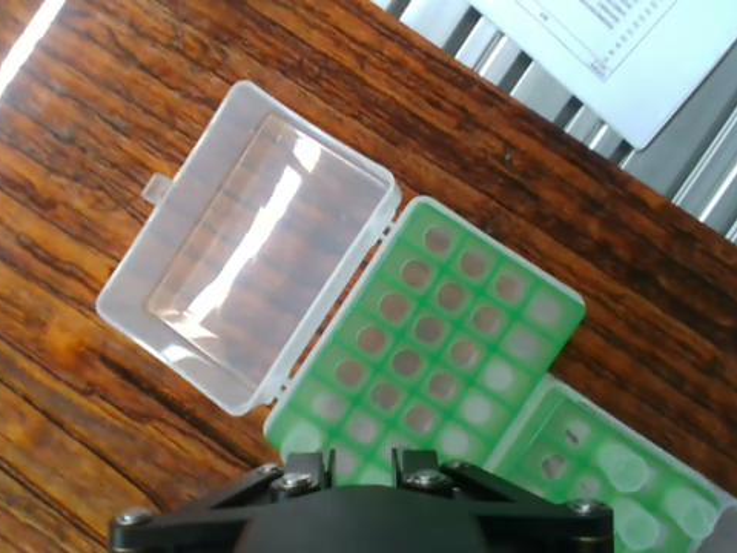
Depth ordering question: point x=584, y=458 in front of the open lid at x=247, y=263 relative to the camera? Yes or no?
Yes.
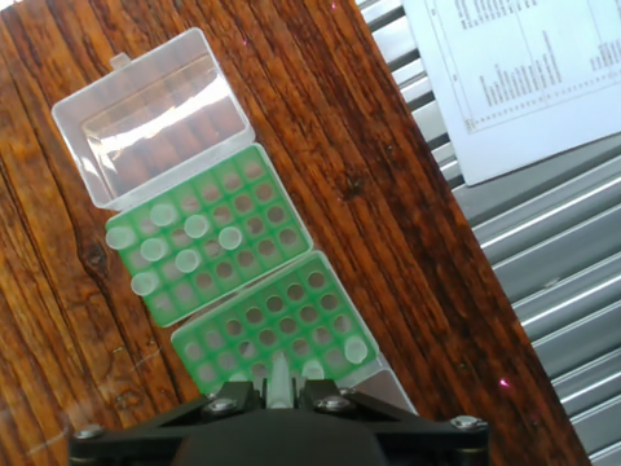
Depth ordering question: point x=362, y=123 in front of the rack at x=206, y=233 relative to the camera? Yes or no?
No.
